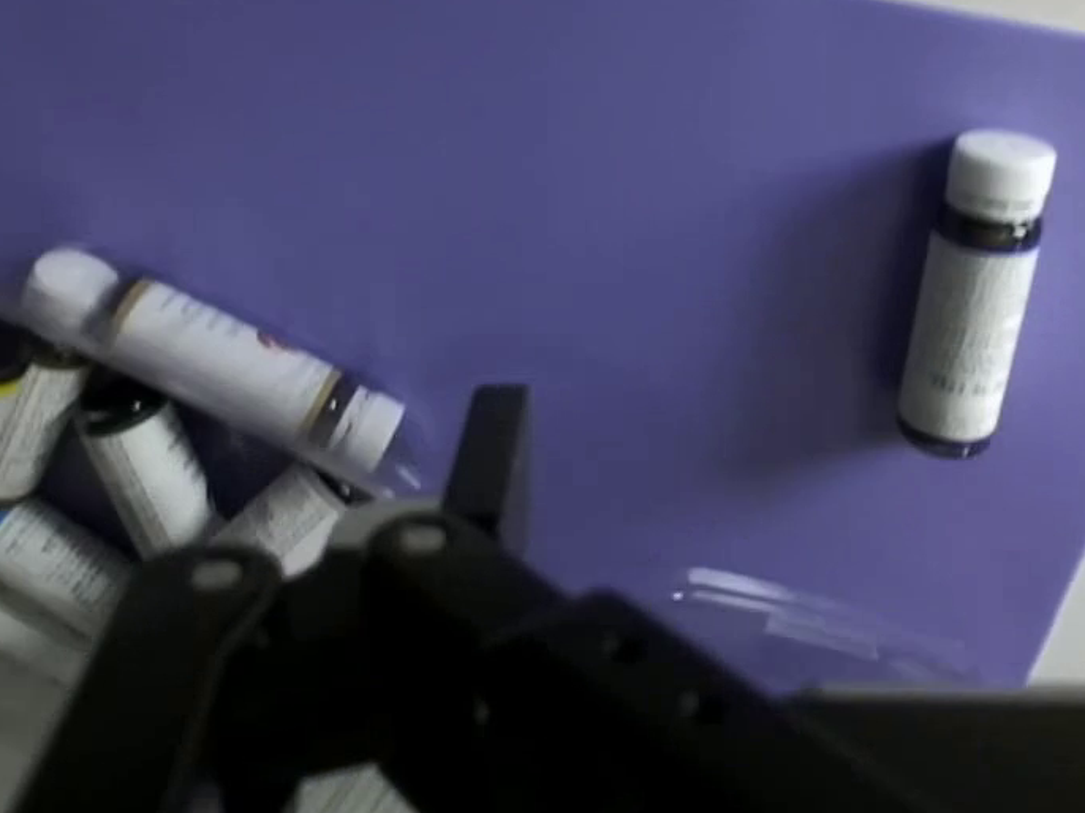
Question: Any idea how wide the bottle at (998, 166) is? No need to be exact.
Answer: 2 centimetres.

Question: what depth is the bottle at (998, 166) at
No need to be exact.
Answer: 25 centimetres.

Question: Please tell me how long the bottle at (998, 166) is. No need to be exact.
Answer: 8 centimetres.

